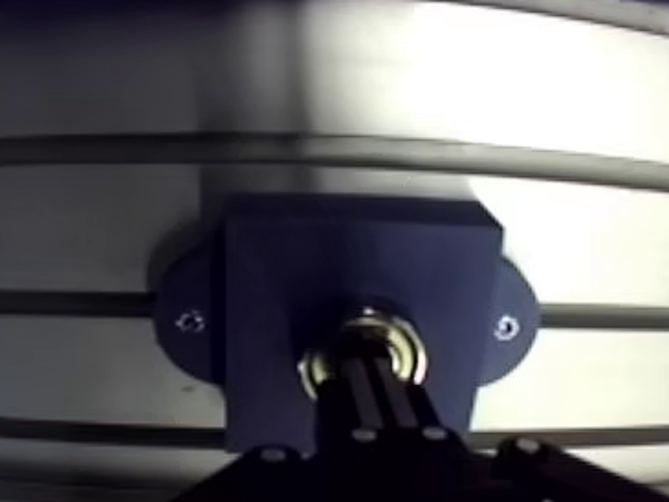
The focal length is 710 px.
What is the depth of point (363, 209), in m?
0.18
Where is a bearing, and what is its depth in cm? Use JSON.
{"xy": [389, 336], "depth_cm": 18.1}
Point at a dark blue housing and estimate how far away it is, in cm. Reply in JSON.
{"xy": [275, 279], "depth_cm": 18.6}
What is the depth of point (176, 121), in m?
0.19
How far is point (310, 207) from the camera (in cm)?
18.6
